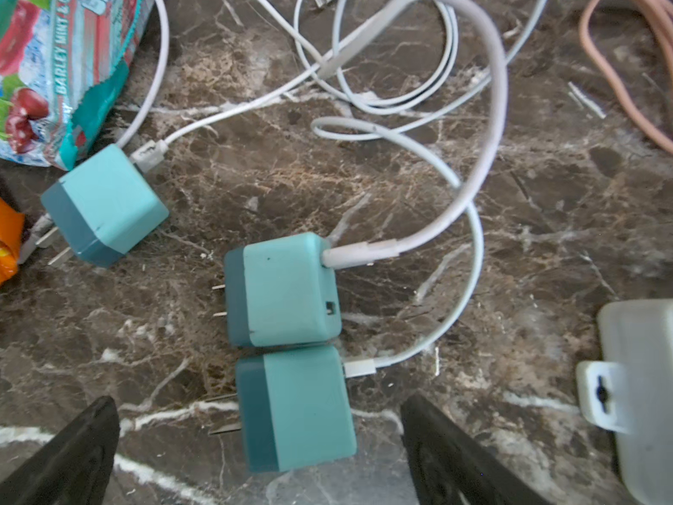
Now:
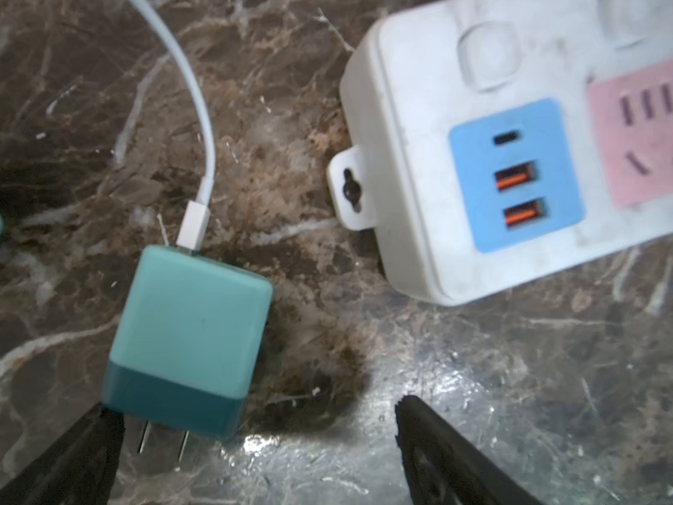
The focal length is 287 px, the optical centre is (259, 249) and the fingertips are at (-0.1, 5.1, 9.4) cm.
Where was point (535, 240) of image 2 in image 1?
out of view
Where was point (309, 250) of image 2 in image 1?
[550, 424]
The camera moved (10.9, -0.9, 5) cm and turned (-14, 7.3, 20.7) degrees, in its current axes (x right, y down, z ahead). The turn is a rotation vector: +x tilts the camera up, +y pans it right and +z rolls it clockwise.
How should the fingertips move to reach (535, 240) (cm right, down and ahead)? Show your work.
In image 1: out of view, so can't triangulate
Estimated depth ≈ 8.1 cm
Right of the camera = (x − centre x) × depth ÷ focal length = (535 − 259) × 8.1 ÷ 287 = 7.8 cm
Down from the camera = (y − centre y) × depth ÷ focal length = (240 − 249) × 8.1 ÷ 287 = -0.3 cm
Offset = (right, down, depth) − fingertips = (7.8, -0.3, 8.1) − (-0.1, 5.1, 9.4) = (7.9, -5.4, -1.3) cm
Is that point where the fingertips would close? no
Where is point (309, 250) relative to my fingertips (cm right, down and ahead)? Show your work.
In image 1: (550, 424)
Lens distortion: small
With the camera's turn undone = (550, 424) rotated by (14, -7.3, -20.7) degrees = (493, 242)
Disparity in x = 493 − 309 = 184 px
Pixels from centre = 493 − 259 = 234 px
Depth = (focal length × move right − pixels from centre × move ahead) ÷ disparity = (287 × 10.9 − 234 × 5) ÷ 184 = (3128.3 − 1170) ÷ 184 = 1958.3 ÷ 184 = 10.6 cm
Right of the camera = (x − centre x) × depth ÷ focal length = (309 − 259) × 10.6 ÷ 287 = 1.8 cm
Down from the camera = (y − centre y) × depth ÷ focal length = (250 − 249) × 10.6 ÷ 287 = 0.0 cm
Offset = (right, down, depth) − fingertips = (1.8, 0.0, 10.6) − (-0.1, 5.1, 9.4) = (1.9, -5.1, 1.2) cm
Is that point where the fingertips would close? no
